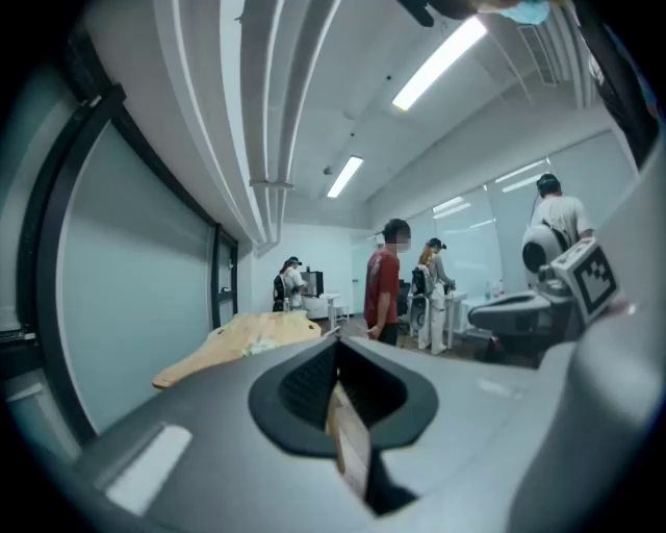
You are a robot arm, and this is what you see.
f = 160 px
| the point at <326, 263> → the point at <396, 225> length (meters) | 2.94 |
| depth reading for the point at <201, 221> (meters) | 1.28 |
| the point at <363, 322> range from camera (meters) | 3.56 |
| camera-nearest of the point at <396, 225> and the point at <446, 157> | point at <396, 225> |
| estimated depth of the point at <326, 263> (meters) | 4.05 |
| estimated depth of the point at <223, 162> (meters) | 0.94 |
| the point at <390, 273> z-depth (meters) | 1.13 |
